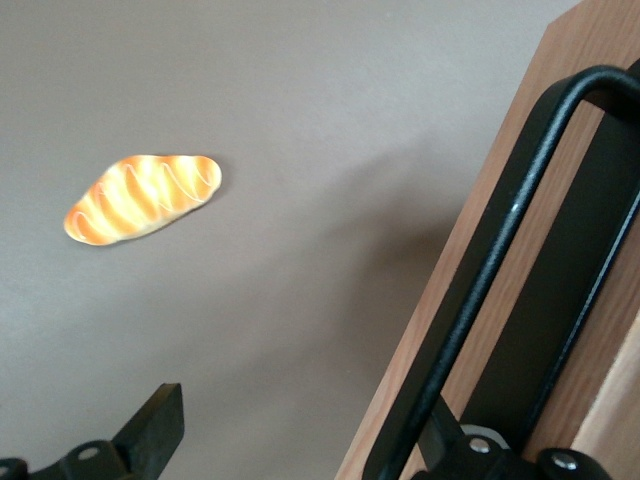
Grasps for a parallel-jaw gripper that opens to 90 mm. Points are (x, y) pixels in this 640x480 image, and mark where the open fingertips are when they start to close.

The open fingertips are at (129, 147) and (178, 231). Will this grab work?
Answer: Yes

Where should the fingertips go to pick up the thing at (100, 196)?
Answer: [[119, 150], [171, 236]]

